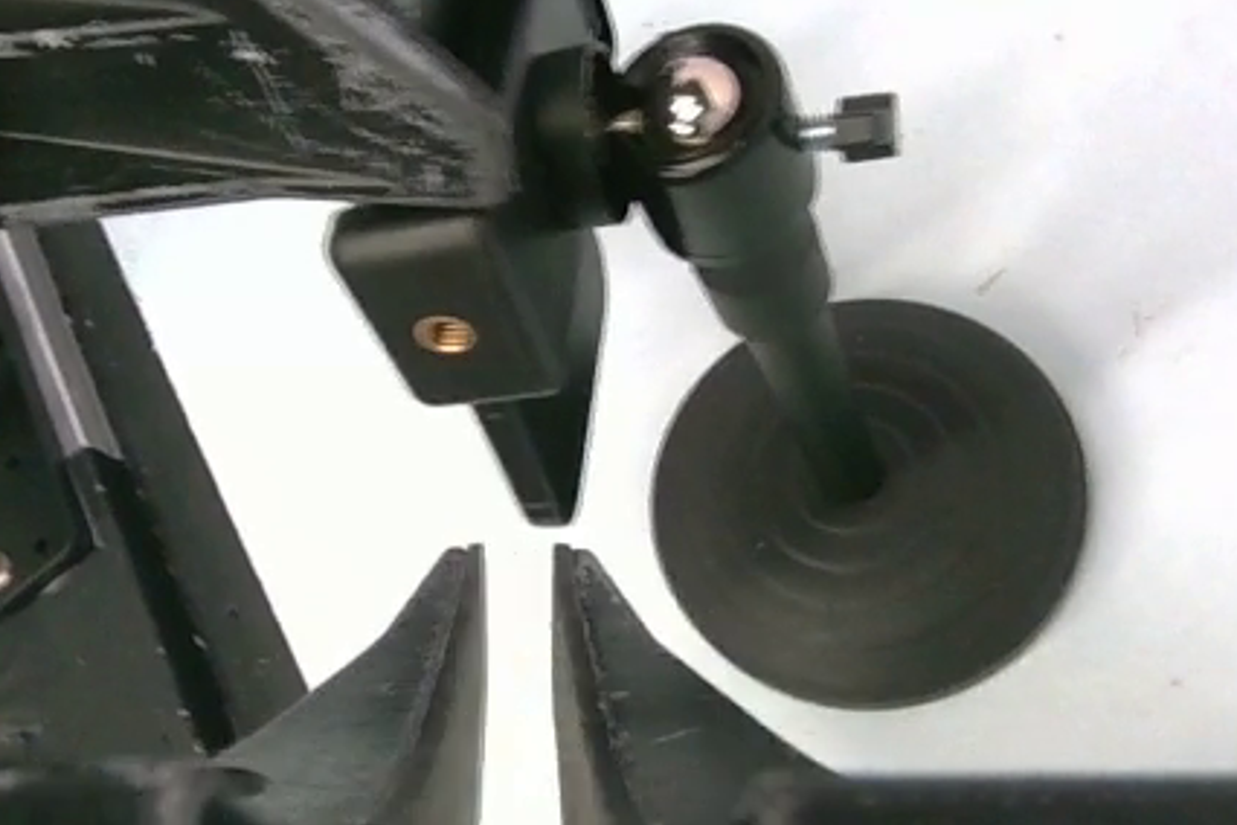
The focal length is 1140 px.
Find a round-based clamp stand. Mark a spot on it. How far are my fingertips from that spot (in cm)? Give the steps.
Where the fingertips would meet: at (517, 572), depth ≈ 14.9 cm
Round-based clamp stand: at (892, 596), depth ≈ 29.0 cm
Forward = object depth - fingertip depth = 29.0 - 14.9 = 14.1 cm
Right of the fingertips ≈ 9.5 cm
Down from the fingertips ≈ 2.2 cm
Total distance = √(forward² + right² + down²) = √(14.1² + 9.5² + 2.2²) = 17.1 cm
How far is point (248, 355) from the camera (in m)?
0.416
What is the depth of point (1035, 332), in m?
0.306
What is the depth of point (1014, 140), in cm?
32.6
